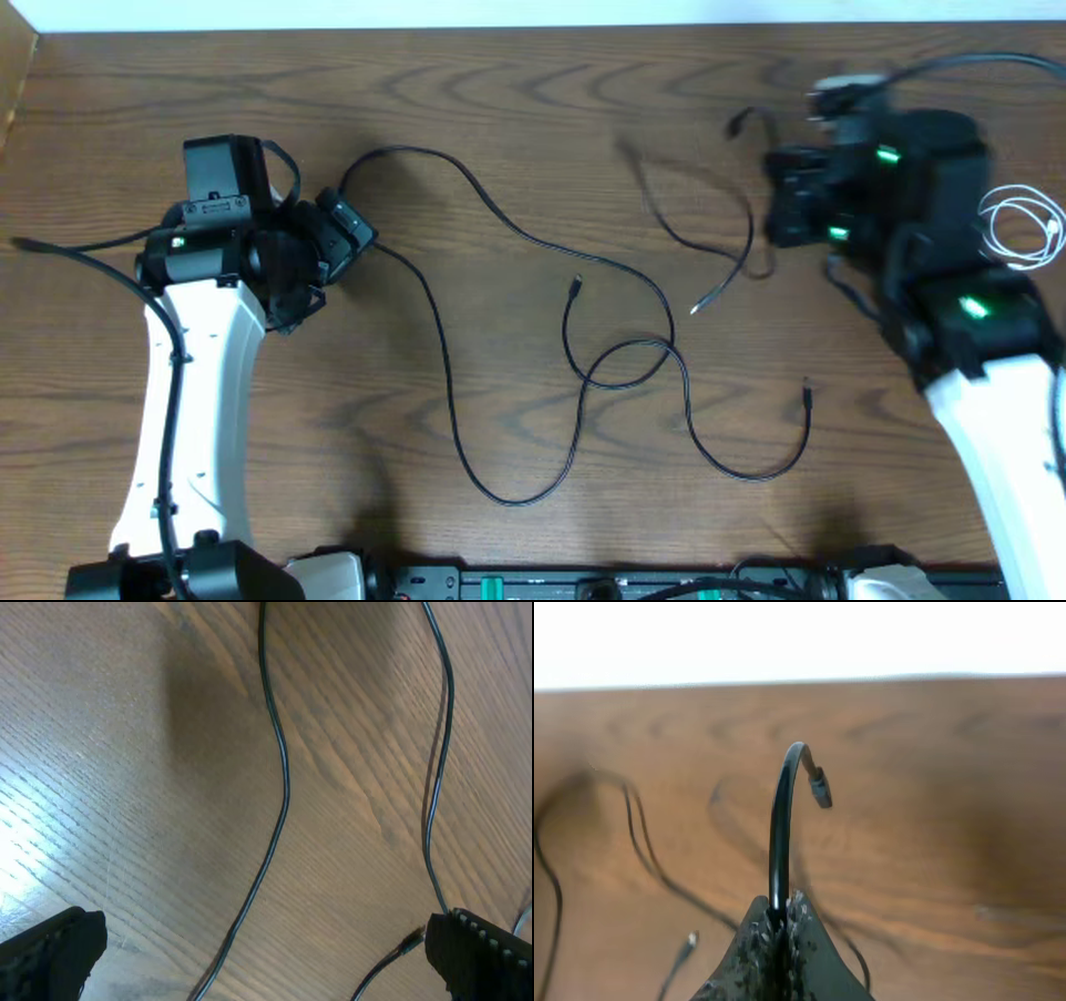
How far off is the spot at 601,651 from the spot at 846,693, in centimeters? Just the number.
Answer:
41.3
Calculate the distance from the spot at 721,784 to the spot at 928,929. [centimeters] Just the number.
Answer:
29.6
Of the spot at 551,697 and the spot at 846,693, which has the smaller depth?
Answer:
spot at 846,693
